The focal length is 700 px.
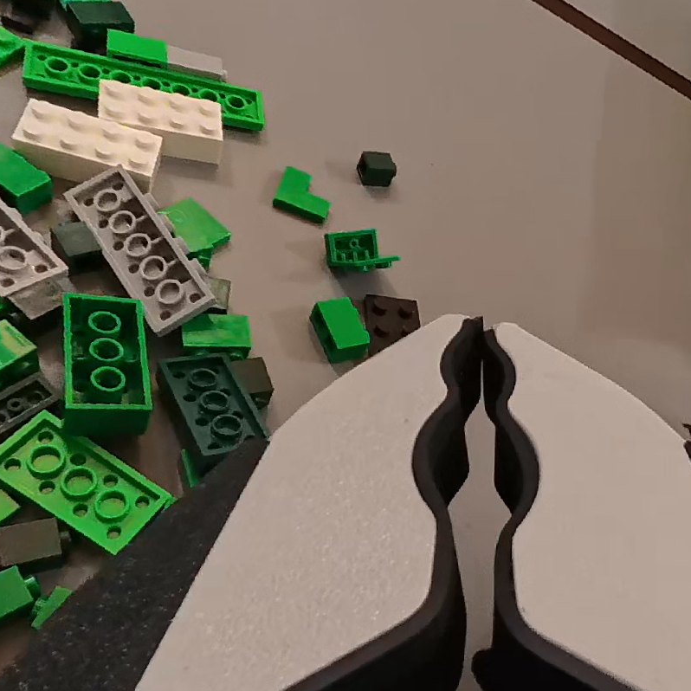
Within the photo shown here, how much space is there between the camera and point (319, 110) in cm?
25.3

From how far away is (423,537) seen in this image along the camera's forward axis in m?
0.079

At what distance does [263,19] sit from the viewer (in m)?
0.272

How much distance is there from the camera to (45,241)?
0.634ft

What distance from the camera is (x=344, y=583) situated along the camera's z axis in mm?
75

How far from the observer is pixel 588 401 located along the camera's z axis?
0.317ft

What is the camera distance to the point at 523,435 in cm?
9.2

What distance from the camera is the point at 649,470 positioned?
8.3 centimetres

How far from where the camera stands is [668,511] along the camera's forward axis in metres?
0.077
